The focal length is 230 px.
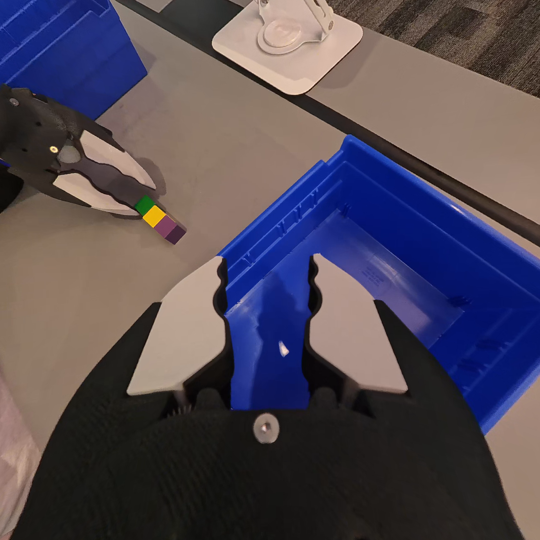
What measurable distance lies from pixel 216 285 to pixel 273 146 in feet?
1.00

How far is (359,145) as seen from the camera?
7.86 inches

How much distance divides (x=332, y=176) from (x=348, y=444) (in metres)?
0.23

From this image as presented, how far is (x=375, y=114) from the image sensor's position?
32.4cm

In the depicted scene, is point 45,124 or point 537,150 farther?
point 537,150

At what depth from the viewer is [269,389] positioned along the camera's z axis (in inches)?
10.15

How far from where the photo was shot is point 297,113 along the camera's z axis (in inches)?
13.61

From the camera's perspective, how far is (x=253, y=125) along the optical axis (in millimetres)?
354

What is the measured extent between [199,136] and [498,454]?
53.1 centimetres

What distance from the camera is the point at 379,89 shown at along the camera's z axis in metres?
0.33

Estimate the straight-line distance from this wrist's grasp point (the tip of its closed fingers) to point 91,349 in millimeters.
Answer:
308

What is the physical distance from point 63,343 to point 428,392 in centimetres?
42.0

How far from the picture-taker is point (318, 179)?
217 millimetres

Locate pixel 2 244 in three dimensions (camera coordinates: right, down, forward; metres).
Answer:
(-0.442, -0.043, 0.374)

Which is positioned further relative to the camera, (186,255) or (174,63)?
(174,63)

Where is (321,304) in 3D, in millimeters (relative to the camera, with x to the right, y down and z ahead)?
(21, 14, 91)

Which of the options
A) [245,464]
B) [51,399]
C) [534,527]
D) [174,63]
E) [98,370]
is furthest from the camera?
[174,63]

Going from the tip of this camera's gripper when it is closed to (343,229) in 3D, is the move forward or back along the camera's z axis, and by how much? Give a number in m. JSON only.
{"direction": "forward", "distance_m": 0.143}

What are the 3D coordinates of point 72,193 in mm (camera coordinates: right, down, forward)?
(-234, -91, 269)

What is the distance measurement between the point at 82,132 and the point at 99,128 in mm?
17

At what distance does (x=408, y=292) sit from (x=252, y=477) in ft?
0.88

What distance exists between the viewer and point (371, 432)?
4.9 cm

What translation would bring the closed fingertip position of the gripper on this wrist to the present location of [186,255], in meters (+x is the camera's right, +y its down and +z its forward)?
(-0.116, -0.014, 0.172)

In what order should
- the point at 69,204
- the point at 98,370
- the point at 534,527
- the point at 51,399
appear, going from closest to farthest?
1. the point at 98,370
2. the point at 534,527
3. the point at 51,399
4. the point at 69,204

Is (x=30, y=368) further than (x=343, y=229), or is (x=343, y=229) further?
(x=30, y=368)

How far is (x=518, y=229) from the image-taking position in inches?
10.17

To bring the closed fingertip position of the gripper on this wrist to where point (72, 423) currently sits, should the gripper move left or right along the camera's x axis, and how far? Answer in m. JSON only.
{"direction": "left", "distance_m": 0.046}
